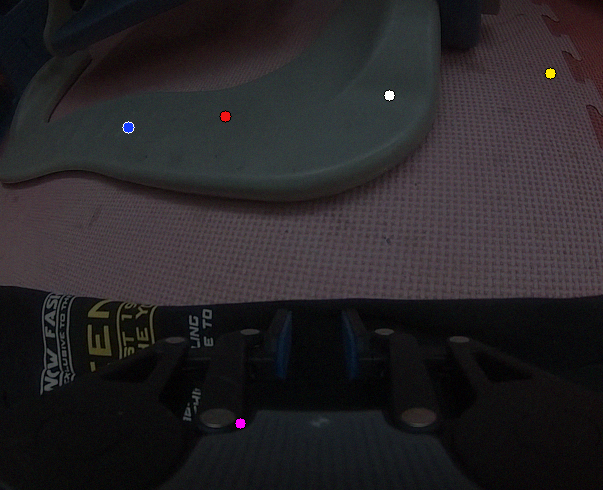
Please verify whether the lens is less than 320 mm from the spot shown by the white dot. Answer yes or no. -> yes
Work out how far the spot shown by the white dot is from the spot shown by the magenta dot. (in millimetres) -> 214 mm
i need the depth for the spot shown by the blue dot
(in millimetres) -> 287 mm
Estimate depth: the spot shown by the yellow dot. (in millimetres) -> 214 mm
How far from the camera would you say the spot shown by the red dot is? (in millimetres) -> 250 mm
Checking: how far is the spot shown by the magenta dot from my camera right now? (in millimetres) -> 59 mm
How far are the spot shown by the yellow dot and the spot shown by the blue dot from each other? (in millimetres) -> 390 mm
